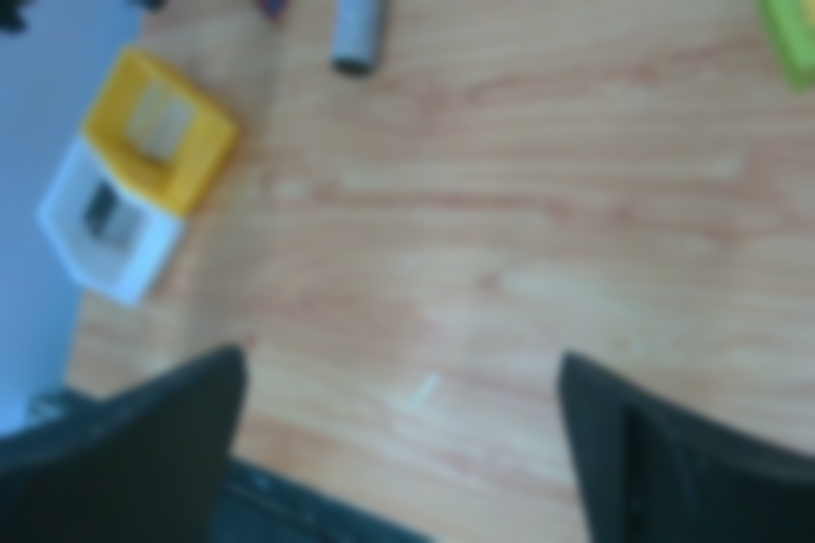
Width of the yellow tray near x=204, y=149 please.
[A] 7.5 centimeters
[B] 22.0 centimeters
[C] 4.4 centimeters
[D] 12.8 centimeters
D
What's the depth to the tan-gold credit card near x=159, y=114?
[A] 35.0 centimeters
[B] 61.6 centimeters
B
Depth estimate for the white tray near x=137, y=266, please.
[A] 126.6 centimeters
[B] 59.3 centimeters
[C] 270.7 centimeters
B
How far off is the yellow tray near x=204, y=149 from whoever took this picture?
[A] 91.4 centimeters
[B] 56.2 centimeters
B
